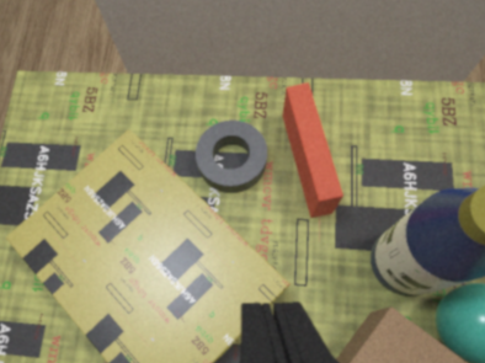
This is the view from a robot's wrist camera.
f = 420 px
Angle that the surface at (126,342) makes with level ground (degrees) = 0
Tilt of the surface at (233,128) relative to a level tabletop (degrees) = 1
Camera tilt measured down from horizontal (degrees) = 68
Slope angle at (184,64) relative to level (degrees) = 90
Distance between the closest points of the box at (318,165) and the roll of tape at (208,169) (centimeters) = 2.3
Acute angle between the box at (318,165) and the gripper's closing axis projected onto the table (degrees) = 80
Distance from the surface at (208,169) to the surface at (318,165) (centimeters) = 9.1
